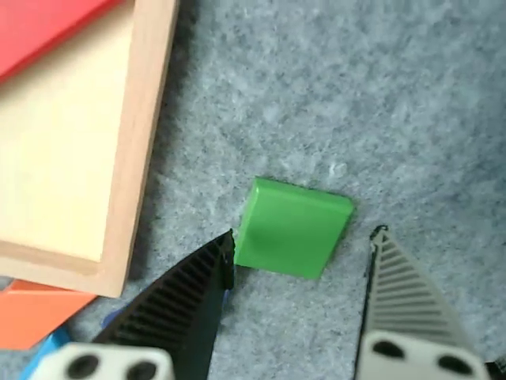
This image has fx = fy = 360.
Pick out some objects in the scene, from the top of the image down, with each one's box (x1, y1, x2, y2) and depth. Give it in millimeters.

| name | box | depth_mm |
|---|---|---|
| wooden tray | [0, 0, 177, 297] | 114 |
| red block | [0, 0, 122, 83] | 93 |
| green block | [235, 178, 353, 279] | 126 |
| orange block | [0, 280, 96, 350] | 145 |
| blue block | [101, 308, 123, 329] | 154 |
| blue block | [19, 326, 71, 380] | 158 |

